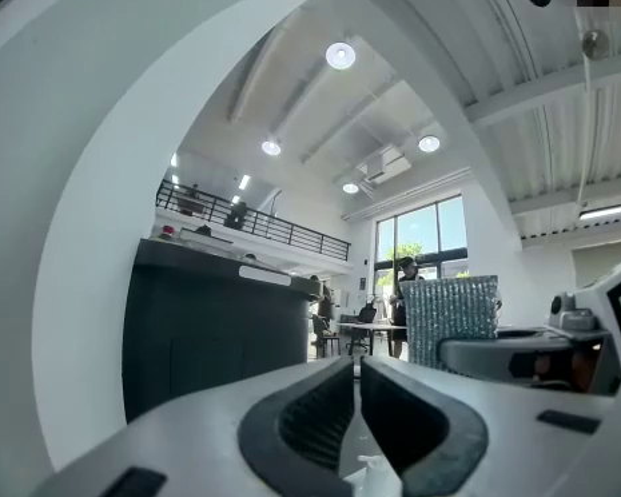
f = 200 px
Which would the camera see as farther away: point [194, 250] or point [253, 170]?
[A] point [194, 250]
[B] point [253, 170]
[B] point [253, 170]
point [505, 270] vs point [243, 154], which is further away
[A] point [505, 270]
[B] point [243, 154]
[B] point [243, 154]
Point [343, 265] vs point [468, 140]: is the first one nearer the camera?
[A] Yes
[B] No
[B] No
Looking at this photo, what's the depth of point [194, 356]?
[A] 0.37 m
[B] 0.55 m
[A] 0.37 m
What is the true 3D distance from point [253, 170] to point [343, 265]?
[A] 8.89 m
[B] 2.57 m
[C] 1.38 m
[D] 4.78 m
[D] 4.78 m
What is the true 3D distance from point [194, 356] to point [243, 154]?
[A] 16.15 m
[B] 6.78 m
[C] 24.93 m
[D] 10.47 m
[B] 6.78 m
